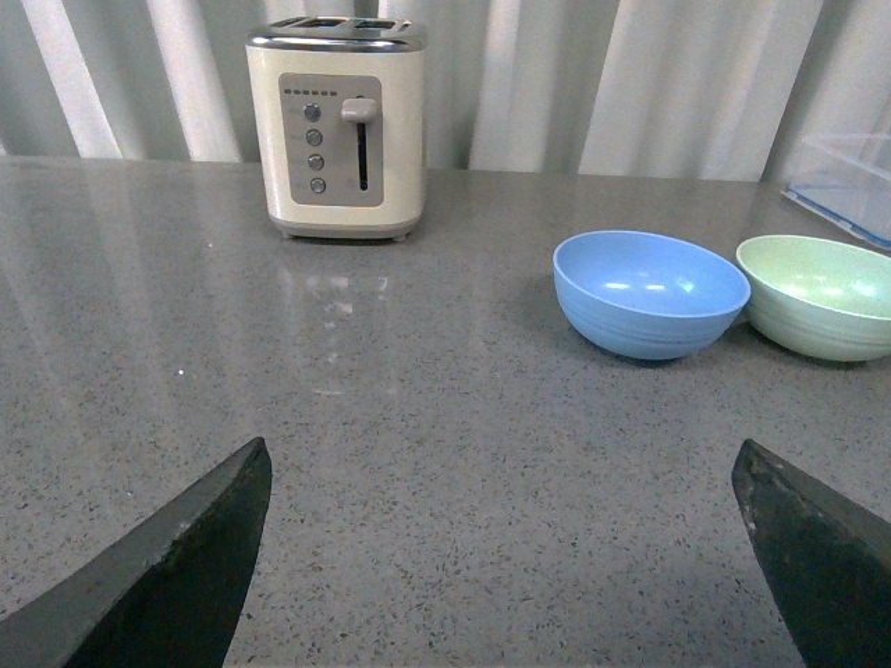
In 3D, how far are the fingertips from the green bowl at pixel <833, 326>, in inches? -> 14 inches
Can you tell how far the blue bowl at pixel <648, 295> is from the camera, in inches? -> 17 inches
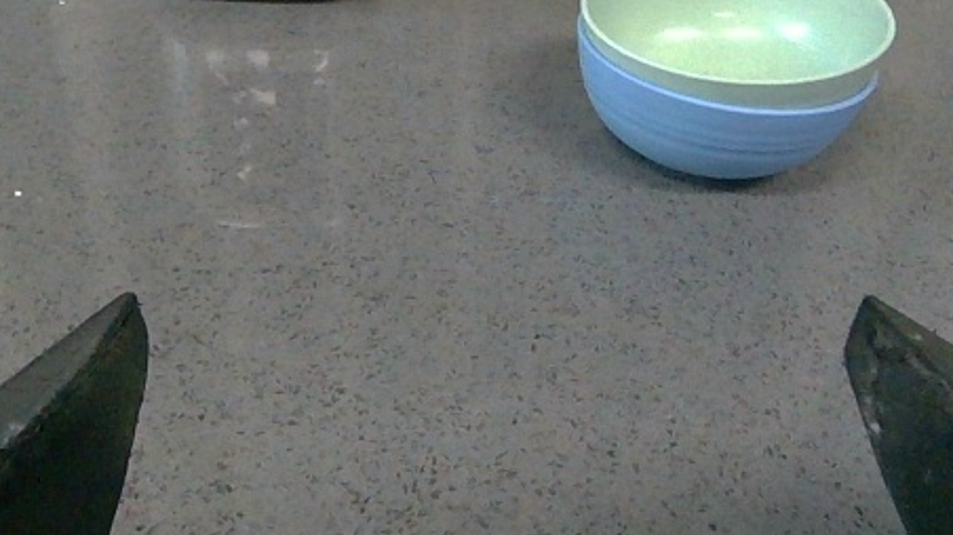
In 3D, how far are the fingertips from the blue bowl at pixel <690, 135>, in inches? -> 11 inches
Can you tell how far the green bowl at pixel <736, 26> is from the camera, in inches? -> 17 inches
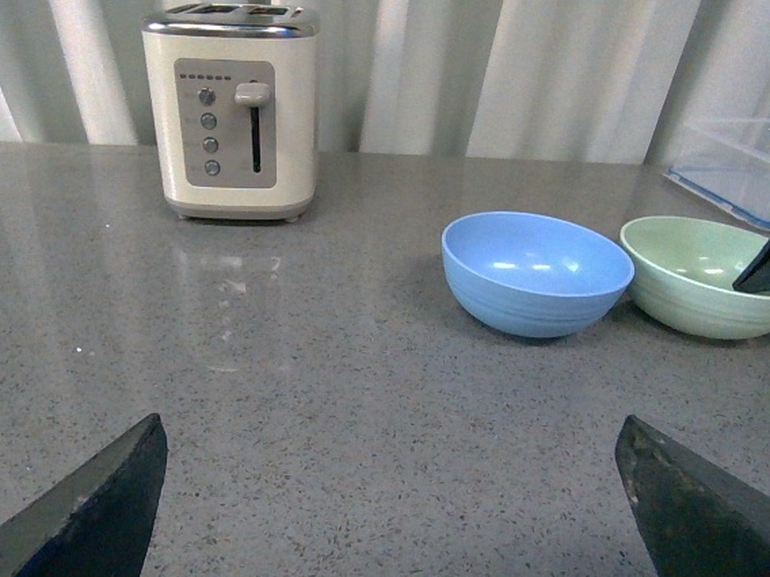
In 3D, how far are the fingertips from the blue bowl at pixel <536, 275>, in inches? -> 15 inches
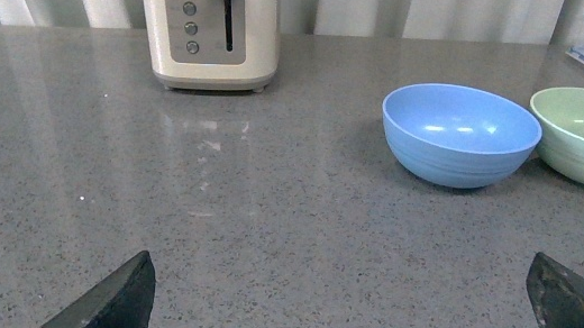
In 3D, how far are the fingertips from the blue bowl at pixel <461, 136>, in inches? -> 15 inches
